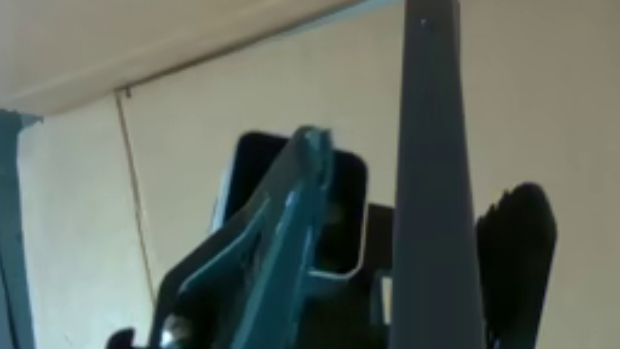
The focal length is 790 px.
> How far away does the phone at (439, 212) sit from the point where this was shot?
87 mm.
> I'm wondering how far point (52, 32) is from the phone at (439, 212).
897 mm.
> Range to point (594, 144)?
902 mm.
> What's the spatial distance between point (3, 71) and point (466, 296)?
983 mm.
> Which object, point (601, 347) or point (466, 296), has more distance to the camera?
Point (601, 347).
